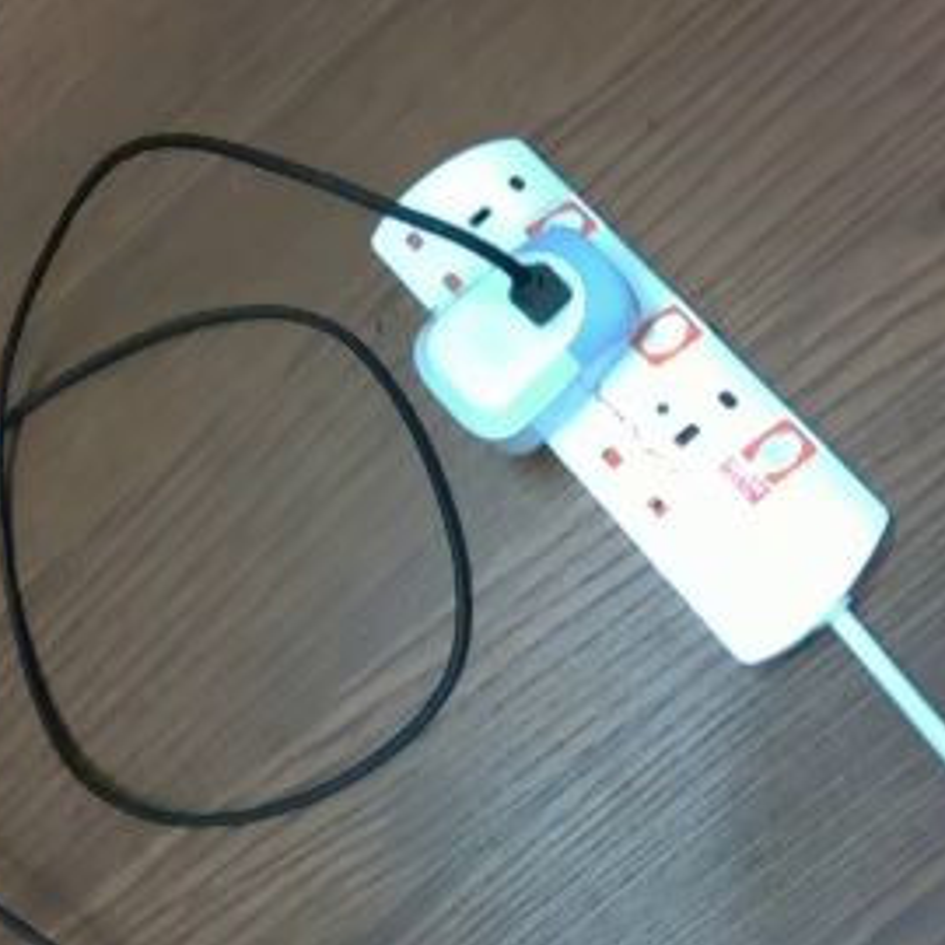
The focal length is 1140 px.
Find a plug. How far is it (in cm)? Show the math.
Location: (516, 344)
Edge pixels: (450, 412), (612, 262)
Span in pixels = √((612 − 450)² + (412 − 262)²) = 221 px
Actual span ≈ 6.8 cm
Depth = focal length × actual span / span in pixels = 1140 × 6.8 / 221 = 35.1 cm
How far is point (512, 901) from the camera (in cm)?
38.8
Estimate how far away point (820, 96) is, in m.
0.39
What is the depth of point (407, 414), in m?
0.42
